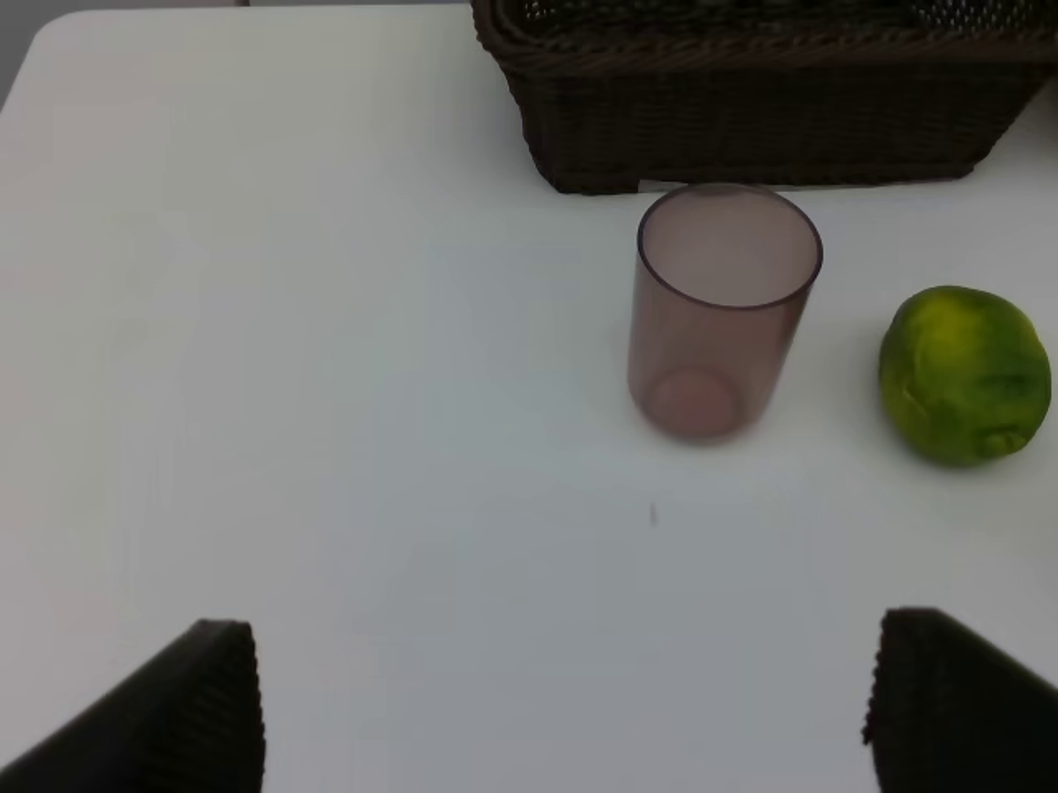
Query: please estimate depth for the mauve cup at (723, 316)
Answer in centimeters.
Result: ~35.8 cm
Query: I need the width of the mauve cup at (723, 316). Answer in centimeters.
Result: ~6.4 cm
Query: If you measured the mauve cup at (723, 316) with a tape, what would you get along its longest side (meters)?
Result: ~0.108 m
